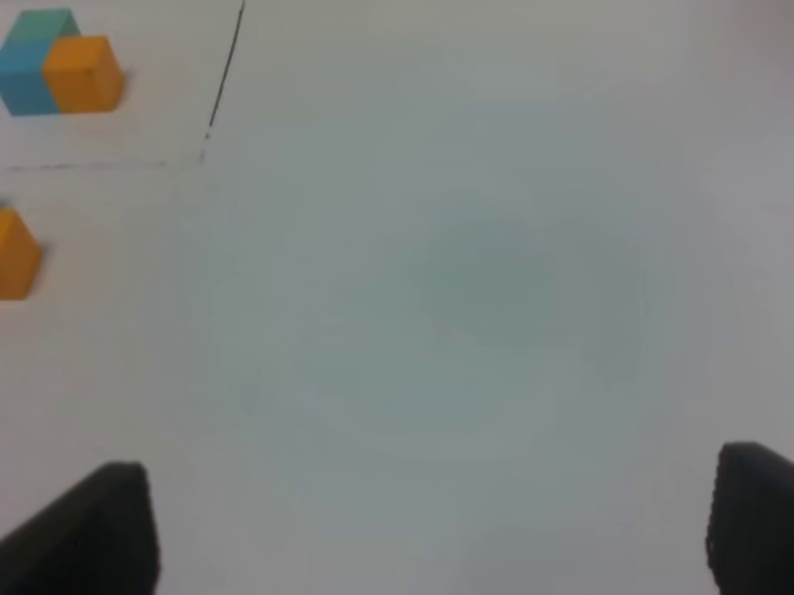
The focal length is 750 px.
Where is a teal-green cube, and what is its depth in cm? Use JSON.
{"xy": [47, 24], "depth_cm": 56.2}
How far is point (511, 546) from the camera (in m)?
0.352
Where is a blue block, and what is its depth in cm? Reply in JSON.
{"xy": [26, 93], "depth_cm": 53.6}
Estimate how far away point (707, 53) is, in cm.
59.7
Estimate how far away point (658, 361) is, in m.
0.416
